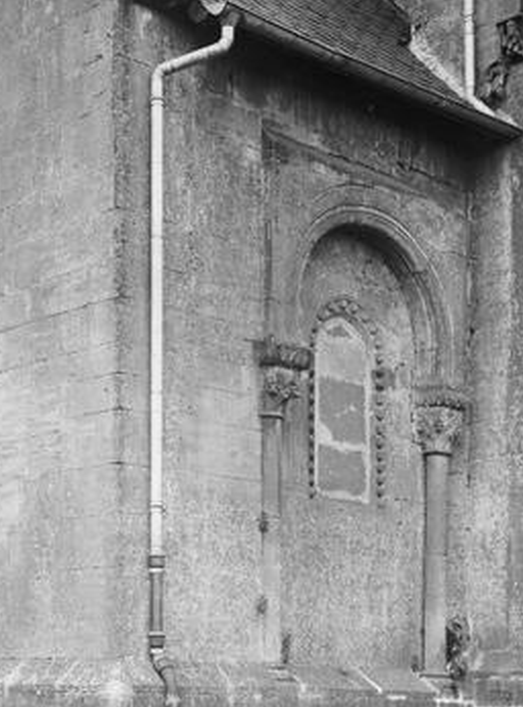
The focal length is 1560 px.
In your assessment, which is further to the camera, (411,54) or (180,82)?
(411,54)

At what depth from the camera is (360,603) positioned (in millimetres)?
13204

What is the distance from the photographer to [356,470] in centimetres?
1347

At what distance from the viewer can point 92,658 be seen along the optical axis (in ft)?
37.0

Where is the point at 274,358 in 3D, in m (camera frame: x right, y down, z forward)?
(0.11, 0.04, 12.46)

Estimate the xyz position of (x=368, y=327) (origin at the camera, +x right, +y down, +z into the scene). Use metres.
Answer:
(0.96, -0.23, 13.90)

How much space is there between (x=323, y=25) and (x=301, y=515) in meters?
4.35

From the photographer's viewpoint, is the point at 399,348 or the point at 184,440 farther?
the point at 399,348

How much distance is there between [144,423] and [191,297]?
1107 millimetres

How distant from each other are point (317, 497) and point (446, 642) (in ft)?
6.04

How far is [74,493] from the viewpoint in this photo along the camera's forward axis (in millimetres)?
11666

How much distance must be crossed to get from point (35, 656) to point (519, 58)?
7.05 m

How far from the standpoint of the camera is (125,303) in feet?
38.1

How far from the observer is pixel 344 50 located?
13.3 m

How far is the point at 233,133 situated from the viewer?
495 inches

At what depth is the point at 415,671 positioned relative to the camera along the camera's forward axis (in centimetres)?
1348

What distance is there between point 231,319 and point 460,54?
4.26 m

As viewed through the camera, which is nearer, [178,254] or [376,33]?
[178,254]

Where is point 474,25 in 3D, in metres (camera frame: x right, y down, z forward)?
(2.03, -3.11, 14.84)

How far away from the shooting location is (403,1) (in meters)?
15.8

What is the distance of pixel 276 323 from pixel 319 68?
223cm
